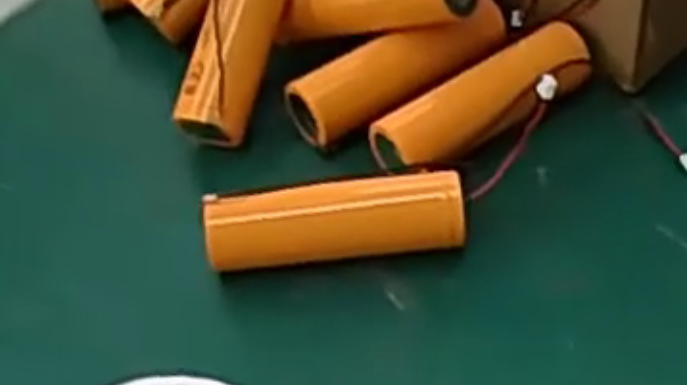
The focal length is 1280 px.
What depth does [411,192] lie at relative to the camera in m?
0.353

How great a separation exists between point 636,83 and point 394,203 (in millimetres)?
96

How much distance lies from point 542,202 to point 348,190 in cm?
6.1

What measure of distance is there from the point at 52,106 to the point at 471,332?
0.165 metres

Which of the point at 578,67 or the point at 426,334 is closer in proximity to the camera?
the point at 426,334

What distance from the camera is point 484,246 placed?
36.7 cm

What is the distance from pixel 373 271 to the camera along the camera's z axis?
36.5cm

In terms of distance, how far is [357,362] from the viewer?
34.2cm

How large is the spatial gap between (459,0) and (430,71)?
2.5 cm

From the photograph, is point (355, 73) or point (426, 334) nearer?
point (426, 334)

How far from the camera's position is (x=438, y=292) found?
14.11 inches

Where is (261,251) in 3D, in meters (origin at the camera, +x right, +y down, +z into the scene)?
(-0.022, 0.016, 0.353)

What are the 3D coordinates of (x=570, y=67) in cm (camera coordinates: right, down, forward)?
(7.0, -3.8, 39.1)

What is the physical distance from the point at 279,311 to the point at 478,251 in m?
0.059

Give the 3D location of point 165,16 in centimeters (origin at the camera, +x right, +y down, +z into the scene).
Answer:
(-5.6, -5.6, 41.3)

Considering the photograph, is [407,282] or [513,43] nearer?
[407,282]

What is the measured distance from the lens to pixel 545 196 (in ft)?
1.235

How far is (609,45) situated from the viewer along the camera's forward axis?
391 mm

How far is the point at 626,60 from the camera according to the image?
390 mm

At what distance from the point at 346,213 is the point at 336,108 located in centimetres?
4.5

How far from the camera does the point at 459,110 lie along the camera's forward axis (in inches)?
14.72
